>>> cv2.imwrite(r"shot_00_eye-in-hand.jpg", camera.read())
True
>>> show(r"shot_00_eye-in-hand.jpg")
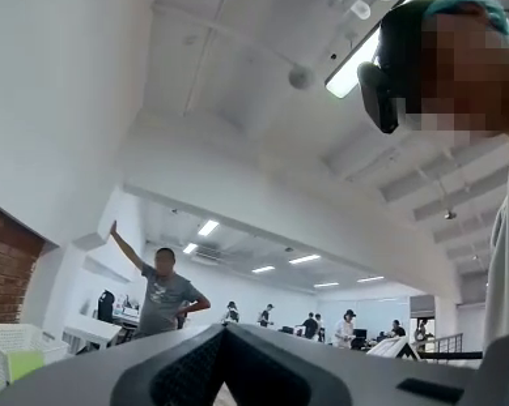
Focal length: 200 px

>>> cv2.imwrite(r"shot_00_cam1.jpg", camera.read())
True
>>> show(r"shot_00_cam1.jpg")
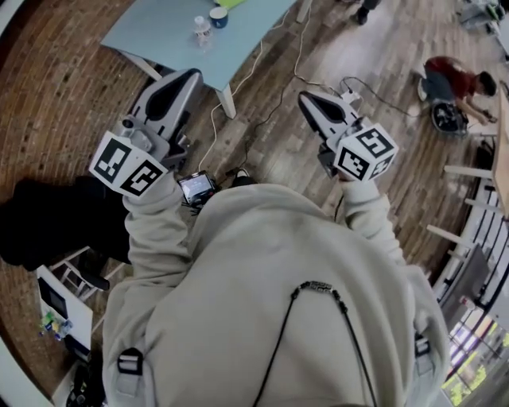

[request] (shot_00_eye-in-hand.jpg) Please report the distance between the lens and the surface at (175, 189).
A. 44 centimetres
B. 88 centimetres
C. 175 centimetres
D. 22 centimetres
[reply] C
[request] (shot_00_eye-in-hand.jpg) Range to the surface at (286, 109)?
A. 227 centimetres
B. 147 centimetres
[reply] A
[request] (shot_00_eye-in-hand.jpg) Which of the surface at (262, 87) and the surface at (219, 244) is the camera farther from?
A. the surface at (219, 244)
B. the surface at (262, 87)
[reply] A
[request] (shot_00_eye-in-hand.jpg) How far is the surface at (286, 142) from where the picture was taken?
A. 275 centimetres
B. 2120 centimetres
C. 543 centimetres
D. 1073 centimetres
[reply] A
